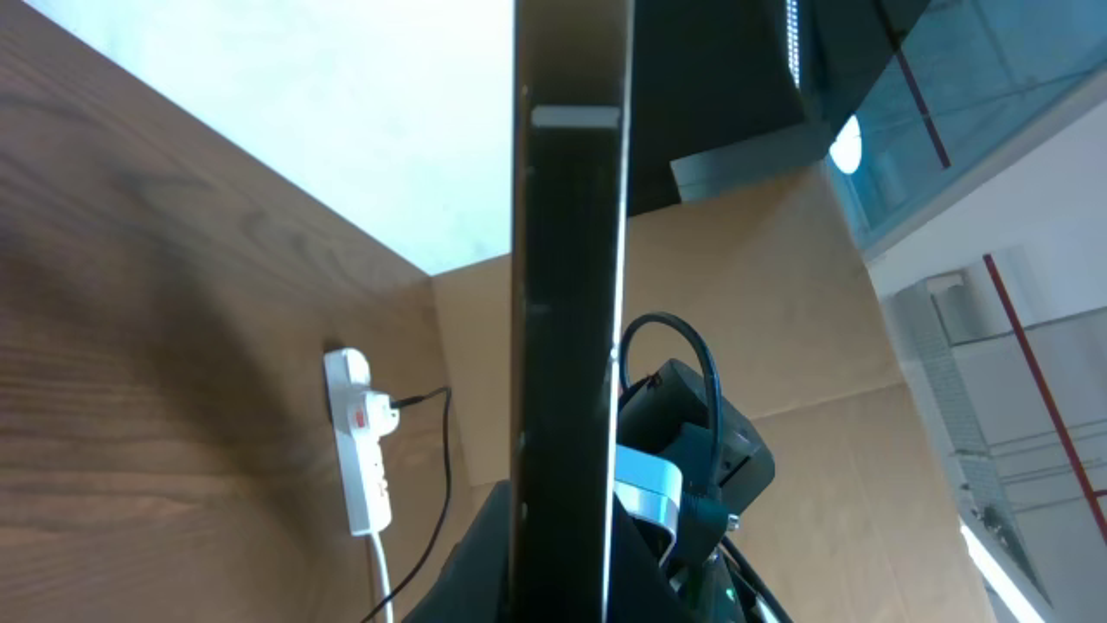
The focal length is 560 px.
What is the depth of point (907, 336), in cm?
320.0
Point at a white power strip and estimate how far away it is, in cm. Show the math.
Pixel: (364, 414)
Opposite edges: (353, 350), (383, 528)
Size in pixels = √((383 - 353)² + (528 - 350)²) = 181 px
True size ≈ 20.4 cm
Distance from the camera = focal length × true size / size in pixels = 560 × 20.4 / 181 = 63.1 cm
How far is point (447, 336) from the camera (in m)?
1.093
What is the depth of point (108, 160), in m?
0.412
